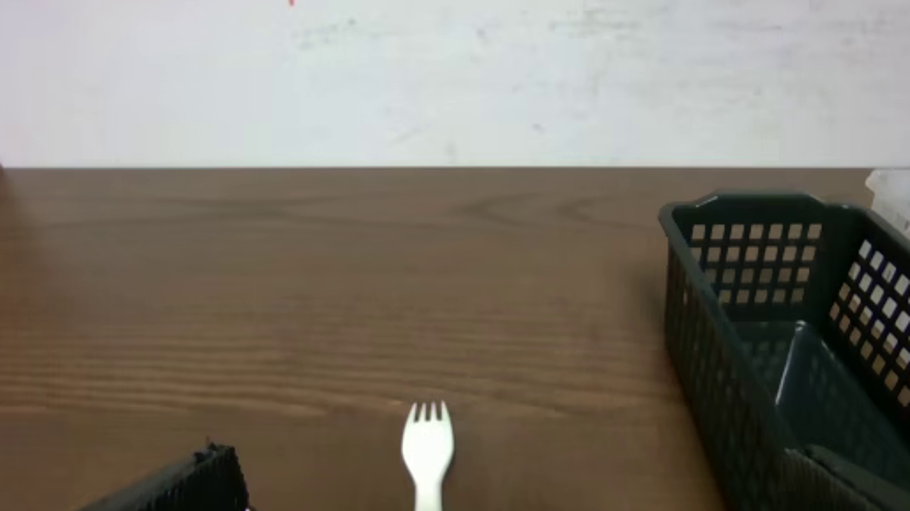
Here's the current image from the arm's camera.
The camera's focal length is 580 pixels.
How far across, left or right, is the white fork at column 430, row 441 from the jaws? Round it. Left 4 cm.
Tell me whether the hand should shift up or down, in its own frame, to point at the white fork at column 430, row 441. Down.
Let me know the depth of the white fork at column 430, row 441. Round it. 29 cm.
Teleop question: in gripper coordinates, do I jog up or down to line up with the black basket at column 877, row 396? Down.
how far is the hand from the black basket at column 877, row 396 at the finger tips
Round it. 30 cm.
